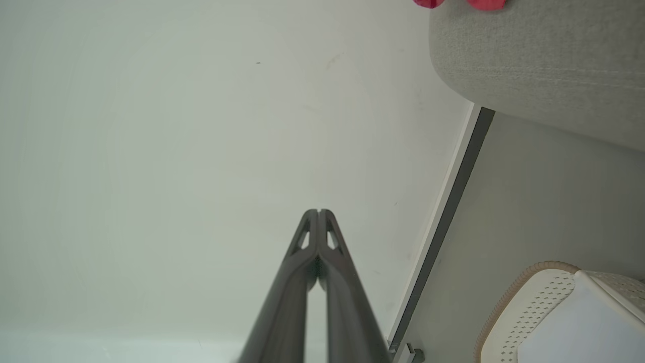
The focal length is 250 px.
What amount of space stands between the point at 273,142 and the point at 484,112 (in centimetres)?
54.4

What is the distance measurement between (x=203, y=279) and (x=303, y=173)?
0.520 metres

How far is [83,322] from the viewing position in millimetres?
902

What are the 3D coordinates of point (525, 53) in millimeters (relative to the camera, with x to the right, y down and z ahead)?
(160, -116, 185)

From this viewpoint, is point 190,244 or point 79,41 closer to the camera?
point 79,41

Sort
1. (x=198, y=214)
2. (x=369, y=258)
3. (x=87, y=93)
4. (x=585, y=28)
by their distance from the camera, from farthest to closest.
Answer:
(x=369, y=258), (x=198, y=214), (x=87, y=93), (x=585, y=28)

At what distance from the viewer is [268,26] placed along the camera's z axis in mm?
507

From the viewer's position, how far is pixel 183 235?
0.743 metres

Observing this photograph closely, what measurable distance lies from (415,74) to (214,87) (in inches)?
18.37

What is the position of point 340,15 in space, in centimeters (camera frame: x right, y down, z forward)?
(3.8, -38.6, 50.6)

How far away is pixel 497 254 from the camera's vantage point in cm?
60.4

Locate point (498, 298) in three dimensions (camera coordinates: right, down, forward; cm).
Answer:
(43.5, 24.2, 59.2)

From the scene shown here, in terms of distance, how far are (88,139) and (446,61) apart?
78.5 centimetres

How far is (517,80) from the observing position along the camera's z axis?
0.682ft

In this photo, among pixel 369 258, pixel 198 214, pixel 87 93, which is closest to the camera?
pixel 87 93

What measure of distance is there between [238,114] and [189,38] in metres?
0.177

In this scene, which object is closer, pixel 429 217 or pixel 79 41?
pixel 79 41

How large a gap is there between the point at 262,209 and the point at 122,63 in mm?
463

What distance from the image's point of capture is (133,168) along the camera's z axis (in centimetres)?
63.3

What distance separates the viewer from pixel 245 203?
0.708 m

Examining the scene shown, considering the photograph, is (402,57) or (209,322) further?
(209,322)

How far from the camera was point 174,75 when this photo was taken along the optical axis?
537mm

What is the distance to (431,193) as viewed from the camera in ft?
2.411
